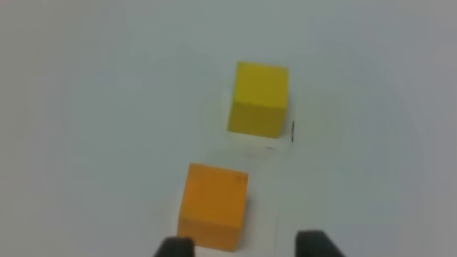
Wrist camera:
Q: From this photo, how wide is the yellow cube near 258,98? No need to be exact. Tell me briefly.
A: I'd estimate 4 cm.
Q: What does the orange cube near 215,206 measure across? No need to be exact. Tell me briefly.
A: Something like 4 cm.
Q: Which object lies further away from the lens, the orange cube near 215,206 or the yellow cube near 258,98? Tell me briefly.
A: Probably the yellow cube.
